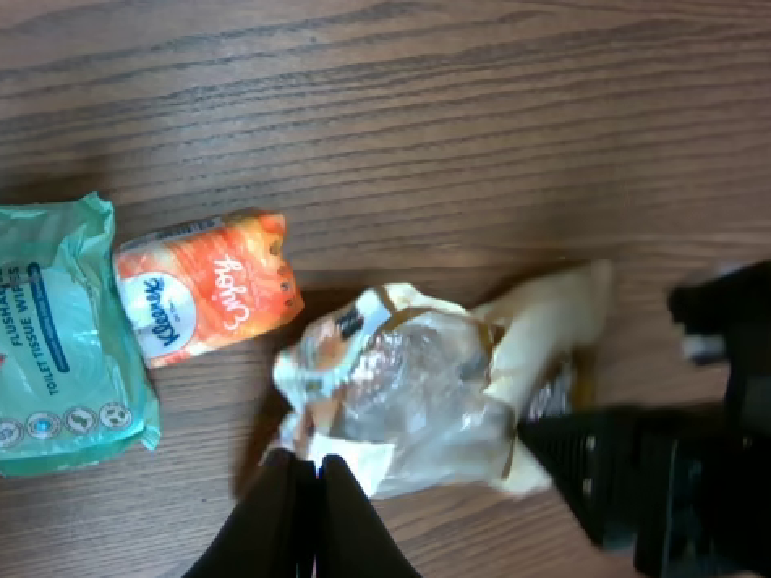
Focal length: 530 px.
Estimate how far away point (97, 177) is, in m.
0.23
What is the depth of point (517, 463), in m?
0.28
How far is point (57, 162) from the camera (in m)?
0.22
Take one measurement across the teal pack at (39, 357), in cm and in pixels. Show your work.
True span: about 11.7 cm
Edge pixels: (3, 206), (65, 467)
Span in the image = sqrt((65 - 3)^2 + (467 - 206)^2) = 268 px
